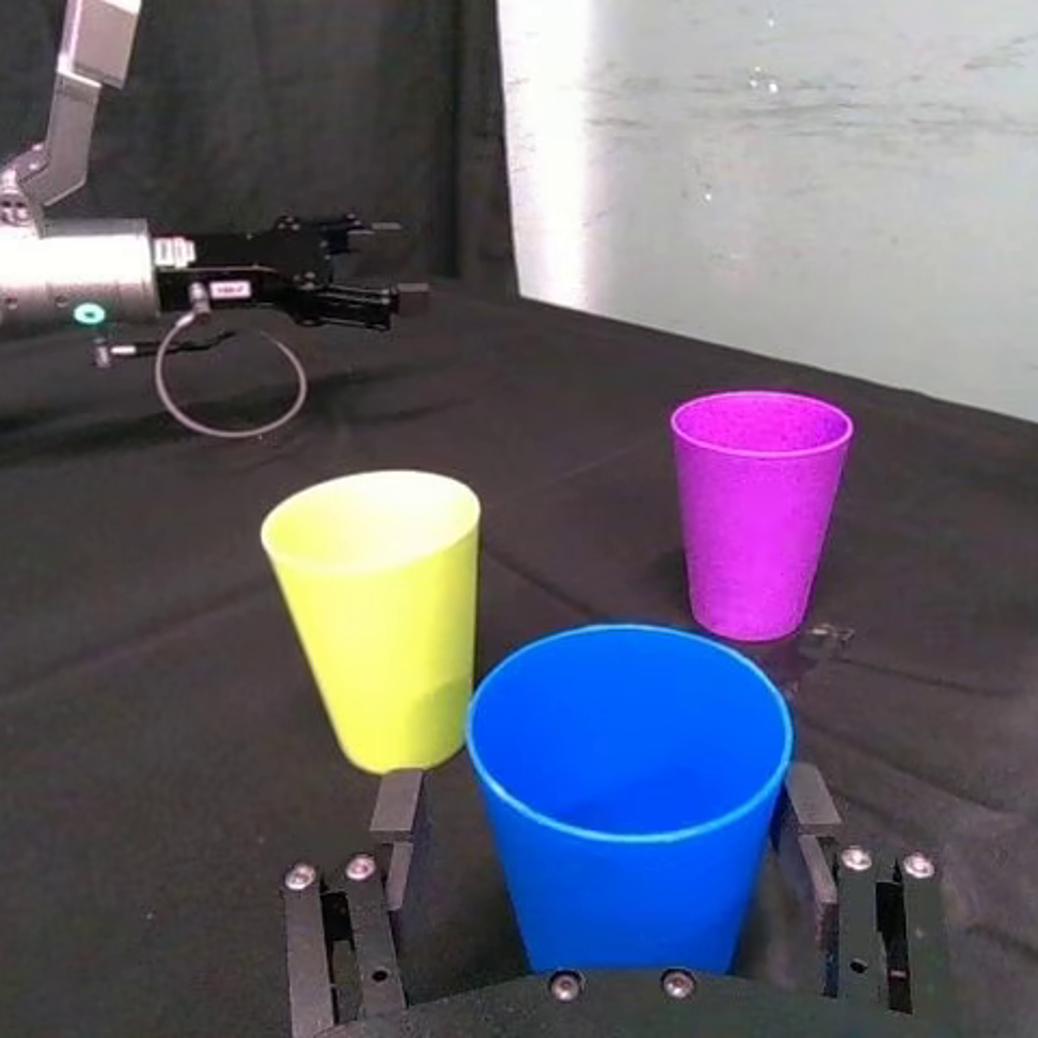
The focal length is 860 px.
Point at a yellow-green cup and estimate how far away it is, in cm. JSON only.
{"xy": [381, 613], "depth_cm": 22.8}
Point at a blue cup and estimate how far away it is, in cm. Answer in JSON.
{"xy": [630, 790], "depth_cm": 21.5}
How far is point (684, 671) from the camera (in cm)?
19.4
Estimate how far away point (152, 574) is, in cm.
39.0
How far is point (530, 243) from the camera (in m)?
1.250
